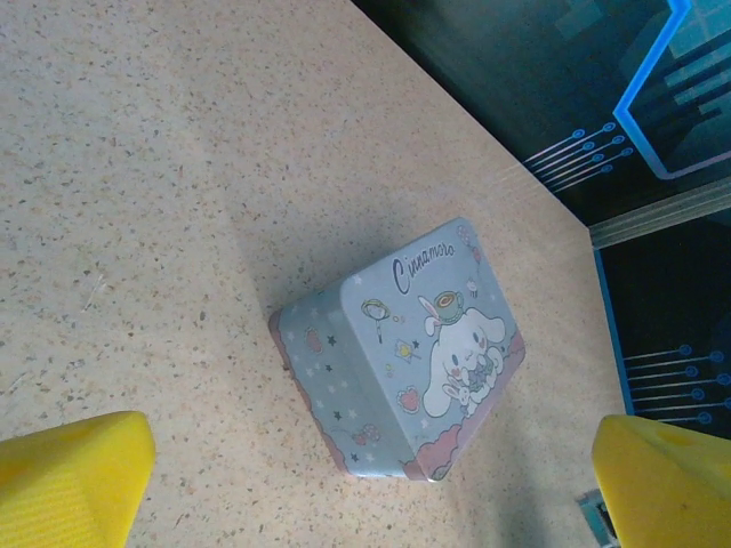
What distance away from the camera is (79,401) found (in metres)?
0.207

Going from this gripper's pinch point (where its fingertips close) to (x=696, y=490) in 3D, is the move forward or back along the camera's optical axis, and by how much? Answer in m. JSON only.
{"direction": "back", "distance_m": 0.028}

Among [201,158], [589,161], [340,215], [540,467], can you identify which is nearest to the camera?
[201,158]

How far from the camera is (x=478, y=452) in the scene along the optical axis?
1.333 ft

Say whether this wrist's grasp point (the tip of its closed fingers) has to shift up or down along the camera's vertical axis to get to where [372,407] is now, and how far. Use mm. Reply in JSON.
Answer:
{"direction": "down", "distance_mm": 42}

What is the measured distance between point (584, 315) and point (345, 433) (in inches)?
22.01

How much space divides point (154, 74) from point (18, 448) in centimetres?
28.0

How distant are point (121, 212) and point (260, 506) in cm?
18.4

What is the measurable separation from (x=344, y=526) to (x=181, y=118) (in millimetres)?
289

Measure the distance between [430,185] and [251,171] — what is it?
0.753 feet

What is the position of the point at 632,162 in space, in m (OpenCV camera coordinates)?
(0.448, -0.186, 0.739)

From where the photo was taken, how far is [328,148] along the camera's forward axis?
15.31 inches

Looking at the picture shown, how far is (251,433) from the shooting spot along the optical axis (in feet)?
0.858

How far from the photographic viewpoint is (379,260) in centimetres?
27.3

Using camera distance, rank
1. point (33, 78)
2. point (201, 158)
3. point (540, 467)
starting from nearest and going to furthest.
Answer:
1. point (33, 78)
2. point (201, 158)
3. point (540, 467)

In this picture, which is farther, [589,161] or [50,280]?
[589,161]

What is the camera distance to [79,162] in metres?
0.239

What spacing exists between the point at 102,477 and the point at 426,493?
0.315 m

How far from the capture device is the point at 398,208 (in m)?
0.436

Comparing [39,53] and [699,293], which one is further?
[699,293]

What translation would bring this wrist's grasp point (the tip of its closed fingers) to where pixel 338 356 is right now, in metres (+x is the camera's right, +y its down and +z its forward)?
(-0.017, 0.014, 0.164)

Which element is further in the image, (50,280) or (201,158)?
(201,158)

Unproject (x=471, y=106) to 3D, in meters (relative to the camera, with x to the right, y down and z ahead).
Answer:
(0.155, -0.244, 0.649)

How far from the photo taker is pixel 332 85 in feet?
1.388

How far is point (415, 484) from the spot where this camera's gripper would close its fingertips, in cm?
28.0

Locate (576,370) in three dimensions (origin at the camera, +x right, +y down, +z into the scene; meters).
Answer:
(0.294, 0.136, 0.617)

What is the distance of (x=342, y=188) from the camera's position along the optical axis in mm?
386
